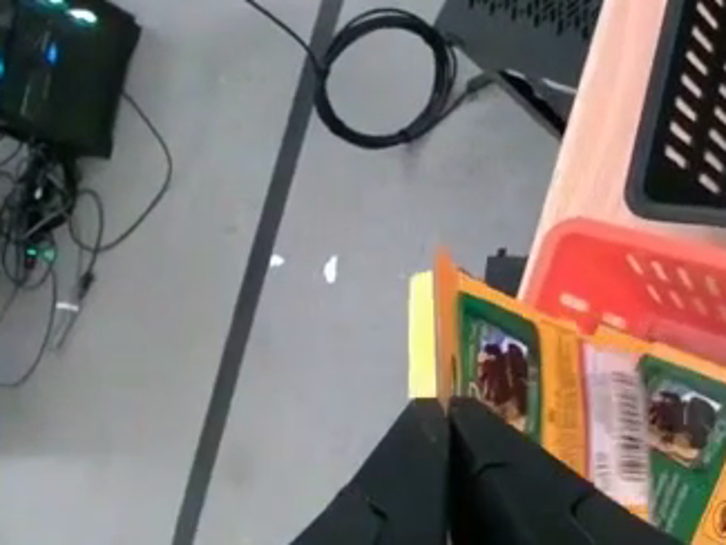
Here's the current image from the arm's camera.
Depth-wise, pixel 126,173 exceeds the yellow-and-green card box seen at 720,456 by 6.5 feet.
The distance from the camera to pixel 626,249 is 0.6 feet.
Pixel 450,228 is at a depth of 4.9 feet.
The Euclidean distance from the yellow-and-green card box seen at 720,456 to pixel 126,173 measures 7.1 feet.
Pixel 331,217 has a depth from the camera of 5.5 feet.
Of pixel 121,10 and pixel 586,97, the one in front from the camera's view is pixel 586,97.
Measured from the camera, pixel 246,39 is 6.4 feet away.
